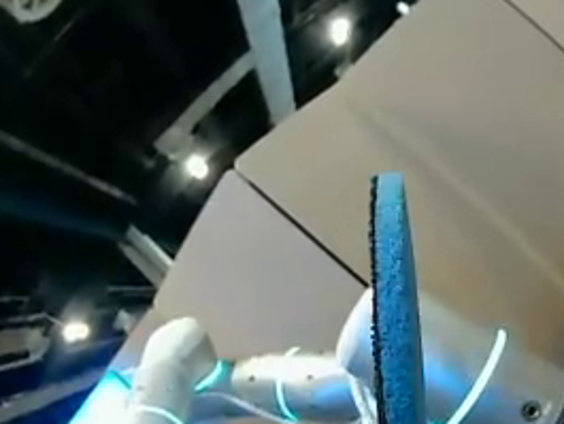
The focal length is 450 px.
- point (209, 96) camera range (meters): 5.77
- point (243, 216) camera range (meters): 1.80
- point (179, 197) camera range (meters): 6.03
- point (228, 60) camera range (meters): 5.54
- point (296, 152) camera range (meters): 1.85
